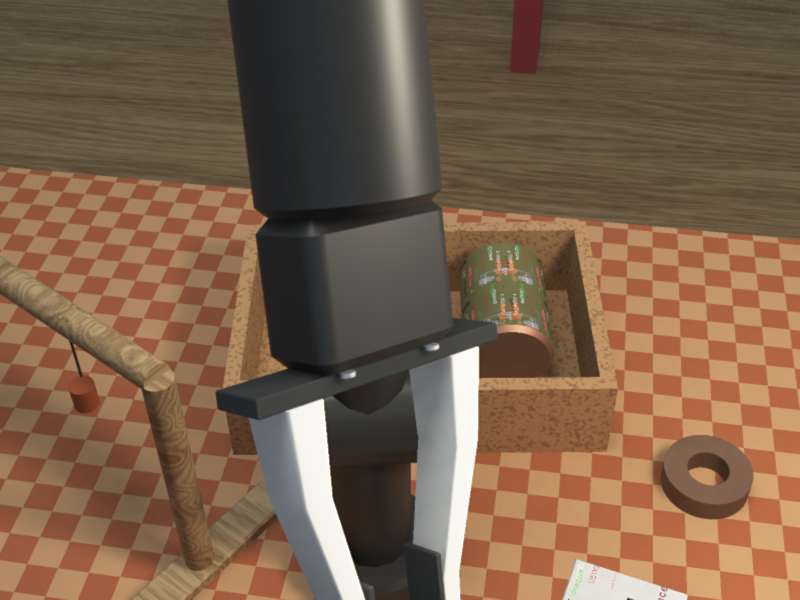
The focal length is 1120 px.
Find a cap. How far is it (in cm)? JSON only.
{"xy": [84, 394], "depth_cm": 75.3}
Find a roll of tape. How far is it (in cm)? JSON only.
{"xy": [700, 493], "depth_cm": 84.5}
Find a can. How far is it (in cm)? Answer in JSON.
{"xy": [512, 304], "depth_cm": 91.5}
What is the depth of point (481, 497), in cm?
86.9
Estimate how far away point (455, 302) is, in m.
1.025
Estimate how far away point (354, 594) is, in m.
0.335
